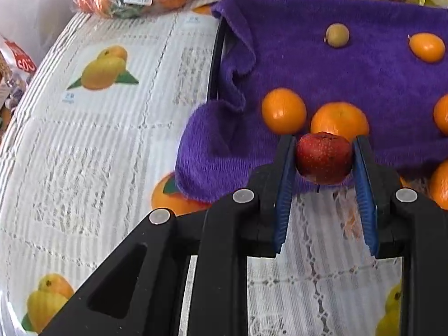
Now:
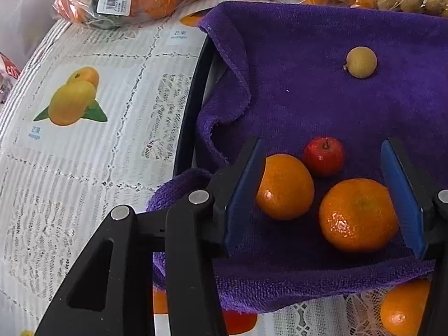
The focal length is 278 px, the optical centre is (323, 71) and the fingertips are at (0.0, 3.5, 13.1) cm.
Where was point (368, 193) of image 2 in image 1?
[345, 108]
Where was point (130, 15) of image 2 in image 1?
[151, 4]
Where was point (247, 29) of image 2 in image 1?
[250, 13]
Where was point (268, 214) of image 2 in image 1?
[273, 130]
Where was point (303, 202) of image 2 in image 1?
[299, 121]
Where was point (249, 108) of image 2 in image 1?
[254, 66]
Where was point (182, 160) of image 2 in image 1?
[212, 93]
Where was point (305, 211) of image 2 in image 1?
[300, 127]
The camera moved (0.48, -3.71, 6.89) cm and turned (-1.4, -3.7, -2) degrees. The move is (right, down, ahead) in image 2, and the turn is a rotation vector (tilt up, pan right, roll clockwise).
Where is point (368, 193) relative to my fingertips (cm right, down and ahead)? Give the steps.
Match in image 1: (345, 108)
Lens distortion: too large to triangulate
Depth by eye ≈ 12.5 cm
Right of the camera ≈ 2.2 cm
Down from the camera ≈ 5.9 cm
Offset = (right, down, depth) - fingertips = (2.2, 5.9, 12.5) - (0.0, 3.5, 13.1) = (2.2, 2.4, -0.6) cm
Between the fingers? no
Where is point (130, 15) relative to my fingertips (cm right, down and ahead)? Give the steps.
Match in image 1: (151, 4)
Lens distortion: too large to triangulate
Depth by eye ≈ 21.5 cm
Right of the camera ≈ -18.4 cm
Down from the camera ≈ -5.4 cm
Offset = (right, down, depth) - fingertips = (-18.4, -5.4, 21.5) - (0.0, 3.5, 13.1) = (-18.4, -8.9, 8.4) cm
Between the fingers? no
